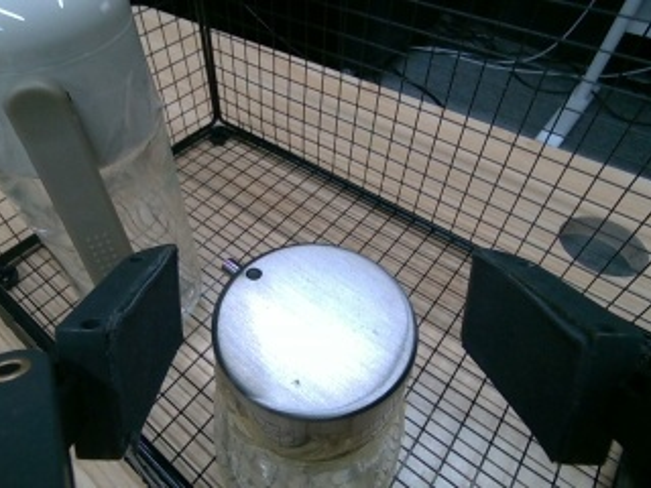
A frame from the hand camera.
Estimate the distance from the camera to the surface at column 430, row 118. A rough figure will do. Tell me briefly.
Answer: Close to 37 centimeters.
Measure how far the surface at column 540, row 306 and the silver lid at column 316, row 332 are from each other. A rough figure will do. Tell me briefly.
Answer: ~5 centimeters
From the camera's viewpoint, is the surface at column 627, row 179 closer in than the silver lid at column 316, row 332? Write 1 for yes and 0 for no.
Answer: 0
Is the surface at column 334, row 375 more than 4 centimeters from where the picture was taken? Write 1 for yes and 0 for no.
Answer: 1
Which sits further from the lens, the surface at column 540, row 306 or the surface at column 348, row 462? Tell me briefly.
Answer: That would be the surface at column 348, row 462.
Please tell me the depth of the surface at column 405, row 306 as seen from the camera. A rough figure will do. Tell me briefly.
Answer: The depth is 11 centimeters.
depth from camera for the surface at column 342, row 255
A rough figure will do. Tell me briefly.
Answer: Somewhere near 12 centimeters.
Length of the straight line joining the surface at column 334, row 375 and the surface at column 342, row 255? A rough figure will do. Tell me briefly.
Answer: Somewhere around 4 centimeters.
